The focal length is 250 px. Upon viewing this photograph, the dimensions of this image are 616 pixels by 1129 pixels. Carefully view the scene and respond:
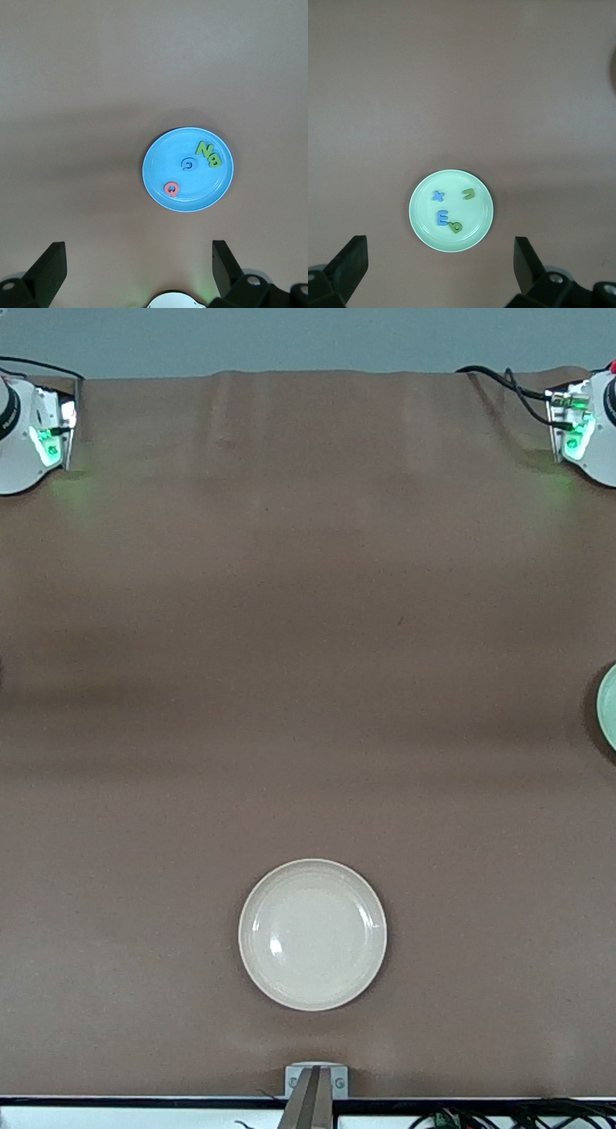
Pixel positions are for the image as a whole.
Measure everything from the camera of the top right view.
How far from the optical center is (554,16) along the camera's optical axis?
1.992ft

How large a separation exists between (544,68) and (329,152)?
56.2cm

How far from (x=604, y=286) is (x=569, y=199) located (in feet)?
1.88

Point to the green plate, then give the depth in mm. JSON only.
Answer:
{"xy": [477, 215], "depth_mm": 611}

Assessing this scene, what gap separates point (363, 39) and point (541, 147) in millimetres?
505

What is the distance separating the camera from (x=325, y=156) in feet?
1.96

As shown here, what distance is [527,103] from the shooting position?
61.2 cm

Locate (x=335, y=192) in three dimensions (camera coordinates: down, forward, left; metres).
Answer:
(0.094, 0.600, 0.310)

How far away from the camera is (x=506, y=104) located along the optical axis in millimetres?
610

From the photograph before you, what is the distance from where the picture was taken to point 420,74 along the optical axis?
598 millimetres

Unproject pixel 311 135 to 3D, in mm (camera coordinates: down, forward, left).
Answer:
(-45, 592, 364)

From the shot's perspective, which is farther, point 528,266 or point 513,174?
point 513,174

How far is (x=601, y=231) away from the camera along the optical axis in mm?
634

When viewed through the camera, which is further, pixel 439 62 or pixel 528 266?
pixel 439 62

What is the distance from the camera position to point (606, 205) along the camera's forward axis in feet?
2.07

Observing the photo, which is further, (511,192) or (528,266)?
(511,192)

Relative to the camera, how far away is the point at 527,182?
619 millimetres

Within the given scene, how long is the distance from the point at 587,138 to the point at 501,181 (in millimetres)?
239
